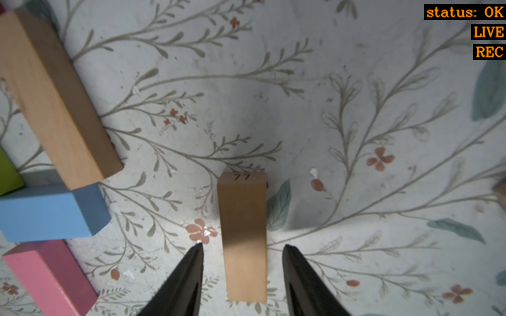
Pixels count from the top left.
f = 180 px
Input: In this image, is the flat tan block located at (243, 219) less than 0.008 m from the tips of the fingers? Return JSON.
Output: {"estimate": false}
